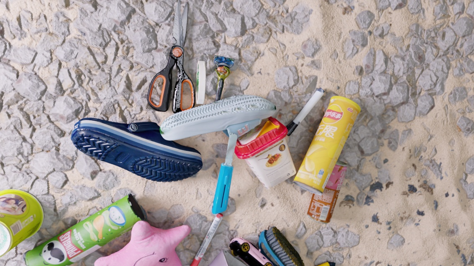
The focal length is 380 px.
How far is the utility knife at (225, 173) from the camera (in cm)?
80.2
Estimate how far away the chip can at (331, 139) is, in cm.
84.1
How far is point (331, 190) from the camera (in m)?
0.865
